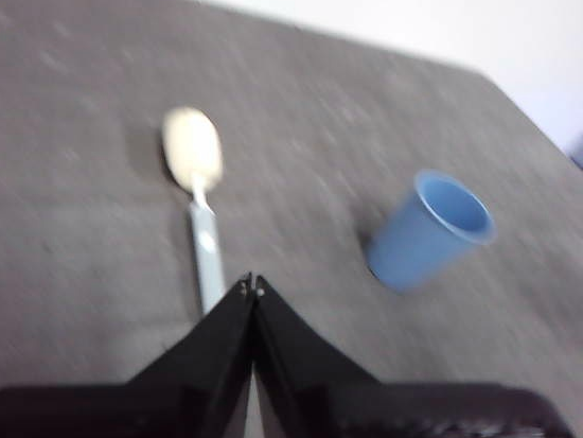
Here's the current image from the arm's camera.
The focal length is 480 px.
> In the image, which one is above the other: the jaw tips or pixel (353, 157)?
pixel (353, 157)
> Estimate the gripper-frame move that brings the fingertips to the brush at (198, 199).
left by 49 mm; down by 89 mm; forward by 303 mm
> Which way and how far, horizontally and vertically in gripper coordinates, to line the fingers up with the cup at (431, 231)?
right by 163 mm; down by 112 mm
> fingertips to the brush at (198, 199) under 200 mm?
no
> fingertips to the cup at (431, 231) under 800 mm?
yes
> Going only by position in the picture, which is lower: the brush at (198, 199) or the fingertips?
the fingertips
